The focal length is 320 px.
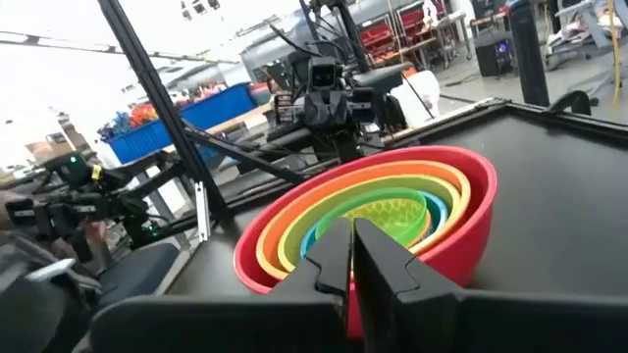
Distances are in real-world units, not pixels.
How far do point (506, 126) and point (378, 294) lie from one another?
66.2 cm

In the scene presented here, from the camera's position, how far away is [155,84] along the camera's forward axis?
71.3 centimetres

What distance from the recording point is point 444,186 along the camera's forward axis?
1.014 ft

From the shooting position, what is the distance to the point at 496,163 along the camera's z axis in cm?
50.1

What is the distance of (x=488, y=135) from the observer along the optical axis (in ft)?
1.981

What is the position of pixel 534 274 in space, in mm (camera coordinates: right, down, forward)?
(202, 88, 289)

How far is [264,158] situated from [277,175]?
0.101 meters

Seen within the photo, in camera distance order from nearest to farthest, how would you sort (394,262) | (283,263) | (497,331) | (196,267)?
(497,331), (394,262), (283,263), (196,267)

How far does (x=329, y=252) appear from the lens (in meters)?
0.077

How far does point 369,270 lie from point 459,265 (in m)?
0.171

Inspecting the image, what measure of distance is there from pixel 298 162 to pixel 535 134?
533mm

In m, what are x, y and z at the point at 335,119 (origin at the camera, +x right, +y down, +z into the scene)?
(0.040, -0.111, 0.598)

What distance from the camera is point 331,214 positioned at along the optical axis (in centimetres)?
37.9

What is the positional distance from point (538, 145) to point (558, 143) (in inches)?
1.07

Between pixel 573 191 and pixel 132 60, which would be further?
pixel 132 60

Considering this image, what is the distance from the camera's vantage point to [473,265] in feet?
0.779

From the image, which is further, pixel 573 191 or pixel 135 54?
pixel 135 54

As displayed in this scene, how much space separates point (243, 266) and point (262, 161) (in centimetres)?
52.6

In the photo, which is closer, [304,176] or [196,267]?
[196,267]

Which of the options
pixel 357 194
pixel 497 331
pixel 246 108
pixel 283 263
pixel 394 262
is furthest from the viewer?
pixel 246 108

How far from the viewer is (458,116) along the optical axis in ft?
2.461

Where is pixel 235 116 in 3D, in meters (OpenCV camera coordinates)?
(-0.501, -0.401, 2.062)

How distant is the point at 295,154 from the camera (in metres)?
0.869
